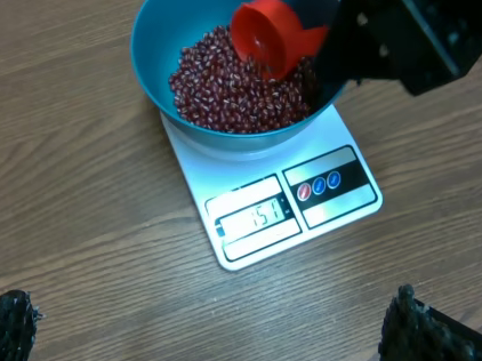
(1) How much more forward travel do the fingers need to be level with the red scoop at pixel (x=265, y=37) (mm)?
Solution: 239 millimetres.
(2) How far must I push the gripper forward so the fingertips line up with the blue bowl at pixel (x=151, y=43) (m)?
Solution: 0.249 metres.
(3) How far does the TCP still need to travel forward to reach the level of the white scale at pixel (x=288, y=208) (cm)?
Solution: 20.4 centimetres.
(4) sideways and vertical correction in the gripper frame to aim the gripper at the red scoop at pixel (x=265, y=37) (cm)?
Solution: Right by 4.0 centimetres and up by 4.6 centimetres.
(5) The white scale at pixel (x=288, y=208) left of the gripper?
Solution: Nope.
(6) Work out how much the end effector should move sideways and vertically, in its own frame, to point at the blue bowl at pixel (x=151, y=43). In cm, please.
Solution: Left by 5.2 centimetres and up by 4.0 centimetres.
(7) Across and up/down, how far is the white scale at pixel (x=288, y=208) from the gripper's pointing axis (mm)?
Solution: Right by 63 millimetres and down by 88 millimetres.
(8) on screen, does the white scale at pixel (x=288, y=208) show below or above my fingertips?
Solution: Above.
